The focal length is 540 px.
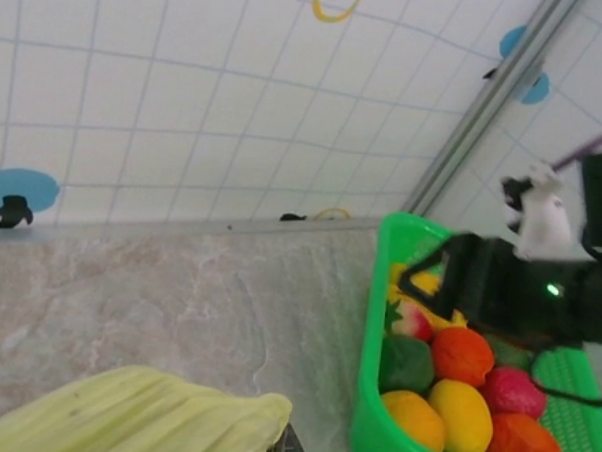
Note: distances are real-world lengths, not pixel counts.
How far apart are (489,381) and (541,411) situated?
0.058m

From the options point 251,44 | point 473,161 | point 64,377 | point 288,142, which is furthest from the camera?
point 473,161

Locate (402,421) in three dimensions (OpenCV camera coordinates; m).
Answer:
(0.091, 0.177, 0.481)

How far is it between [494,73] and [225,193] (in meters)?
0.431

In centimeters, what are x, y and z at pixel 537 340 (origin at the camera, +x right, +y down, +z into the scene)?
(16.8, 8.2, 39.2)

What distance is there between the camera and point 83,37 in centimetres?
47.8

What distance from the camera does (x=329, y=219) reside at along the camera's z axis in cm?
85.5

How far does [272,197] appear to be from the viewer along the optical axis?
758 mm

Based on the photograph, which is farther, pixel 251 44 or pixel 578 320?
pixel 251 44

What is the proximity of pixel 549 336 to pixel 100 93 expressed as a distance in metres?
0.446

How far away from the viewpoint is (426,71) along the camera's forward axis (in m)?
0.744

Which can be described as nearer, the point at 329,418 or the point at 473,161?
the point at 329,418

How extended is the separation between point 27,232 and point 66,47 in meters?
0.209

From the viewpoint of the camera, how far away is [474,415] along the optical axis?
1.707 ft

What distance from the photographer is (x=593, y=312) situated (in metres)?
0.340

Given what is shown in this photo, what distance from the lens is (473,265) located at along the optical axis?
15.98 inches

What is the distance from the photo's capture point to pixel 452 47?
0.737 m
